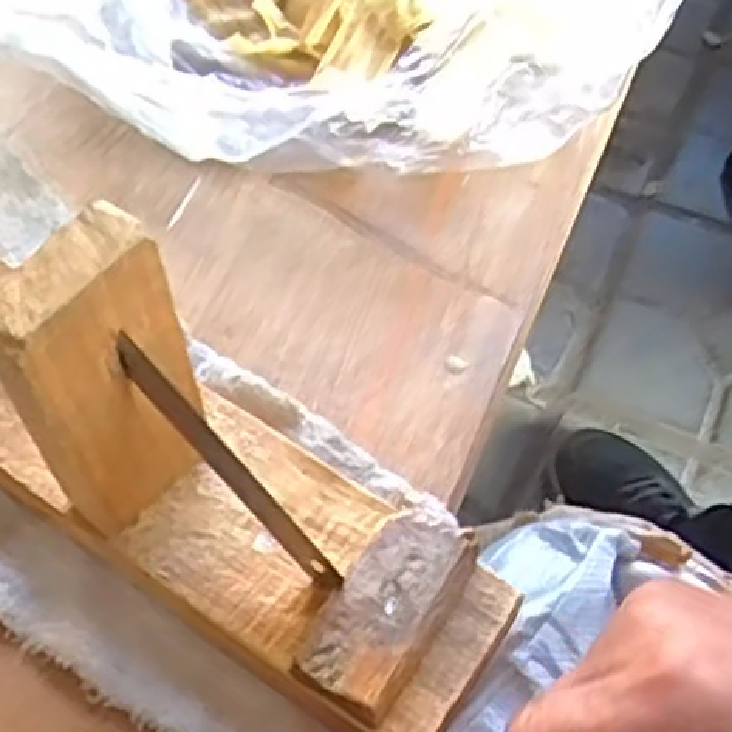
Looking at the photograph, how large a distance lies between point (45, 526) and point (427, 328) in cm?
14.7

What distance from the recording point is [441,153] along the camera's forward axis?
0.40m

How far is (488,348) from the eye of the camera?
0.39 m

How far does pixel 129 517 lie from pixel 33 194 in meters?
0.17

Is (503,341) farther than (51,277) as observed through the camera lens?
Yes

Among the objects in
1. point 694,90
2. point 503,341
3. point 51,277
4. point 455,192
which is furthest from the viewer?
point 694,90

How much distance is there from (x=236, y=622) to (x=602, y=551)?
178 millimetres

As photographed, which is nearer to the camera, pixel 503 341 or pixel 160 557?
pixel 160 557

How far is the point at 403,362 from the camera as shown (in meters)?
0.39

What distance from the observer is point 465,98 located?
1.286ft

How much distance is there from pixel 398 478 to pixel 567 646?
10.5 centimetres

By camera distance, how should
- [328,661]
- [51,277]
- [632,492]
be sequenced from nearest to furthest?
[51,277], [328,661], [632,492]

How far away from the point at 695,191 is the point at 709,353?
20.2cm

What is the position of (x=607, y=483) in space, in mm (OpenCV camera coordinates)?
(185, 89, 816)

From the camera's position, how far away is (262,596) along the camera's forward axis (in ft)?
1.02

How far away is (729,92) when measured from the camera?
112.6 cm

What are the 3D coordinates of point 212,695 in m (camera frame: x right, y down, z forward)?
(-0.043, 0.093, 0.313)

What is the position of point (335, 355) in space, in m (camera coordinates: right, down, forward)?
(-0.011, -0.004, 0.385)

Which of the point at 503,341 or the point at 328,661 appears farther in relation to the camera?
the point at 503,341

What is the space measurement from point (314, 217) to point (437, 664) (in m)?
0.19

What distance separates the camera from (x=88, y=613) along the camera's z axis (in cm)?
32.6

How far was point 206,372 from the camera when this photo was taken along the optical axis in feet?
1.21

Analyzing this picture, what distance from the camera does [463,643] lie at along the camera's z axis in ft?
1.00
